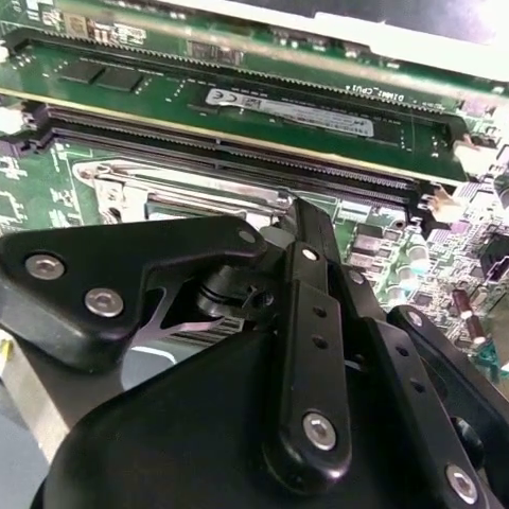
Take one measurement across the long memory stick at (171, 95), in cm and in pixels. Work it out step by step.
Actual size ≈ 12.9 cm
Edge pixels: (4, 61), (452, 152)
Size in the image = sqrt((452 - 4)^2 + (152 - 61)^2) = 457 px
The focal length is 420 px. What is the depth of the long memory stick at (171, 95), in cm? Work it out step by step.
Distance from the camera = focal length * actual size / size in the image = 420 * 12.9 / 457 = 11.9 cm
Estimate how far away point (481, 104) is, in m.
0.126
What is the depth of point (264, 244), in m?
0.114
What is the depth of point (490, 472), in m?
0.086
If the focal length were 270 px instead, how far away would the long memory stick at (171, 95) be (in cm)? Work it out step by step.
Distance from the camera = focal length * actual size / size in the image = 270 * 12.9 / 457 = 7.6 cm
